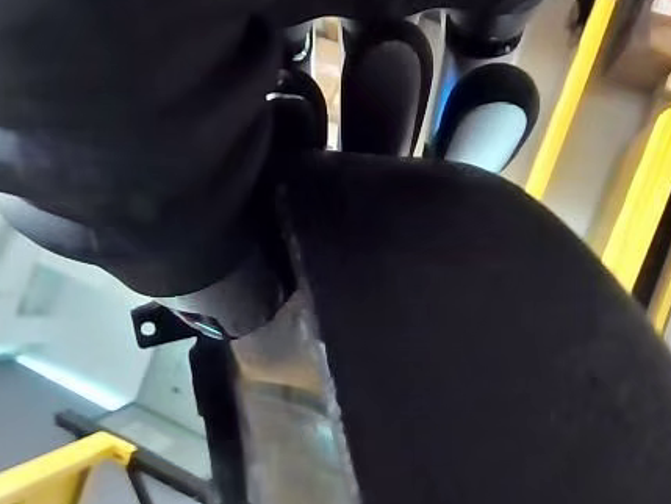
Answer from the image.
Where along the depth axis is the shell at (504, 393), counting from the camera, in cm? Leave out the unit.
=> 6.6
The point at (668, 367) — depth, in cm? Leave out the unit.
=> 7.2
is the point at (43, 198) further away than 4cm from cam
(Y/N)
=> Y.
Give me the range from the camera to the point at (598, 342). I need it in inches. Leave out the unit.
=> 2.8
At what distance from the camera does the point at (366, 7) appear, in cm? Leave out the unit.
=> 6.9
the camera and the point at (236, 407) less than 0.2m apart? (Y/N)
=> Y.
